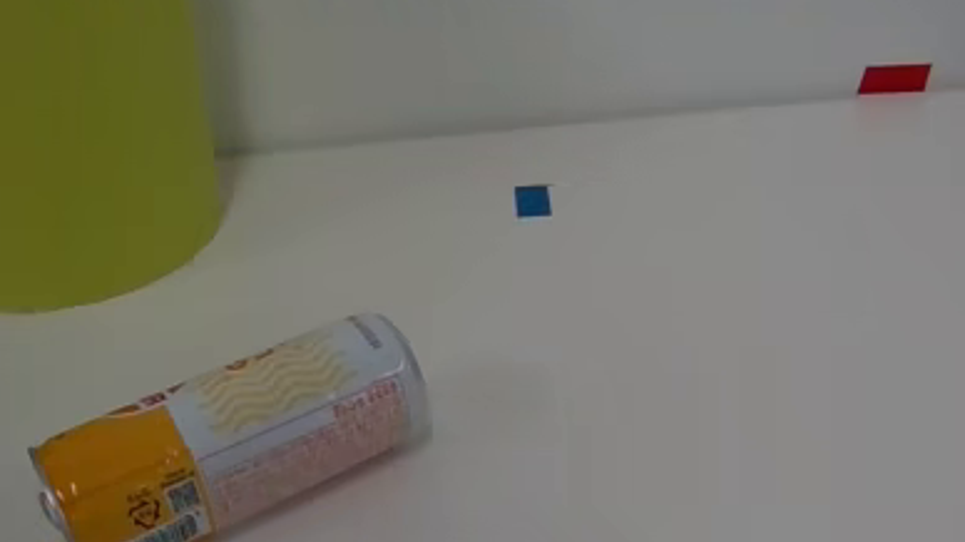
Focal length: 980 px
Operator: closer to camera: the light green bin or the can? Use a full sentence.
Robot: Between the light green bin and the can, the one that comes first in depth is the can.
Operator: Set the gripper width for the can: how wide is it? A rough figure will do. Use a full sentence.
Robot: The width of the can is 5 centimeters.
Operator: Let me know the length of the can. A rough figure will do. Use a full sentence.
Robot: The span of the can along its longest direction is 13 centimeters.
